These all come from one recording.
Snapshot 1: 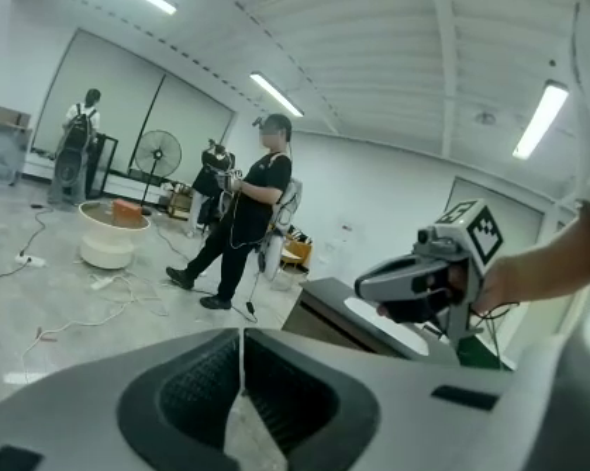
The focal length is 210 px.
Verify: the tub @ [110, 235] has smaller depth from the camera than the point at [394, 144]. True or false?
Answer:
true
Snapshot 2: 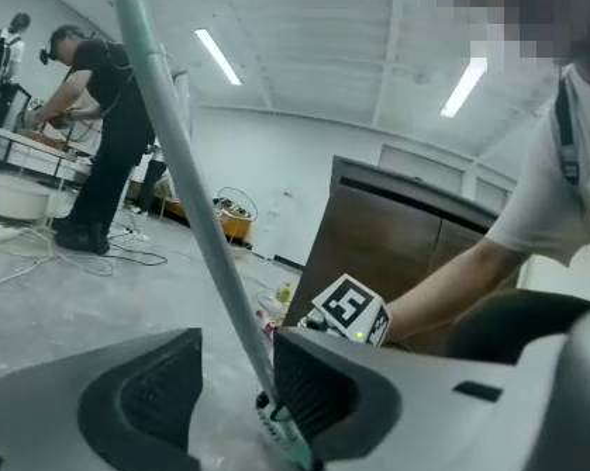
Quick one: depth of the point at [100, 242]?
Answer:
The point at [100, 242] appears at a camera distance of 2.6 ft.
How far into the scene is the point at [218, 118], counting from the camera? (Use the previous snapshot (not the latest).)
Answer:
As far as I can tell, the point at [218, 118] is 13.2 ft from the camera.
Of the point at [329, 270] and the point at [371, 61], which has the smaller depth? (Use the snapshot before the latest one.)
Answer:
Looking at the point at [329, 270] and the point at [371, 61], what sits nearer the lens is the point at [371, 61].
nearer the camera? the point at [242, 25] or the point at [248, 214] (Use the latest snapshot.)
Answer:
Between the point at [248, 214] and the point at [242, 25], the nearer to the camera turns out to be the point at [242, 25].
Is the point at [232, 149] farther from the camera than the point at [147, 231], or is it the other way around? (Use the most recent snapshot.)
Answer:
Given the point at [232, 149] and the point at [147, 231], the farther one from the lens is the point at [232, 149].
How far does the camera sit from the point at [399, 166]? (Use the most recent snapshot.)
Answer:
The point at [399, 166] is at a depth of 11.9 ft.
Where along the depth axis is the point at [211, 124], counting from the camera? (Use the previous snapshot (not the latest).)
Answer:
The estimated depth of the point at [211, 124] from the camera is 13.0 ft.
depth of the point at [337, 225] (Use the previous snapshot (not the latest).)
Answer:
The camera sees the point at [337, 225] at a depth of 13.2 ft.
